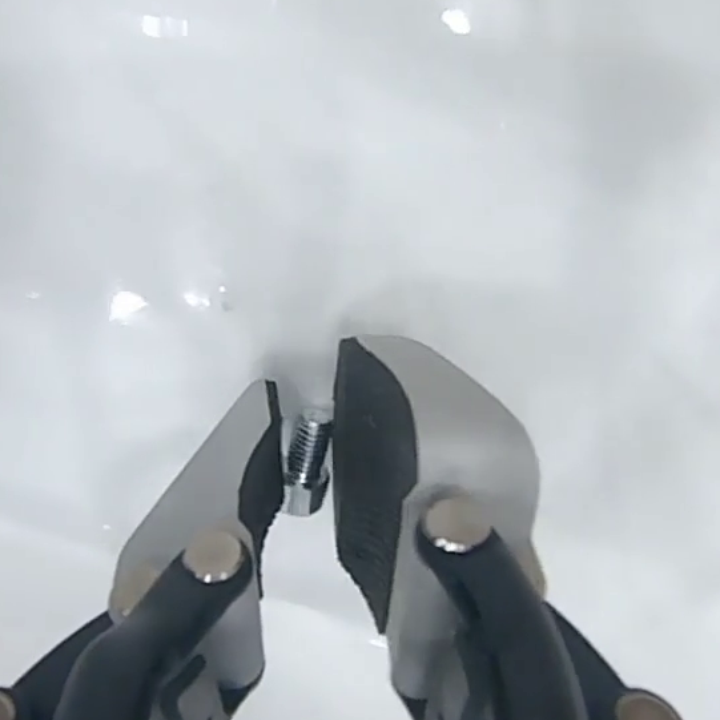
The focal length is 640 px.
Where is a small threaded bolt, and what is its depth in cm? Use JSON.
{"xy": [308, 445], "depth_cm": 12.8}
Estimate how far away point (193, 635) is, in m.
0.076
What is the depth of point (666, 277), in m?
0.117
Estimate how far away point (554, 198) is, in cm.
10.9
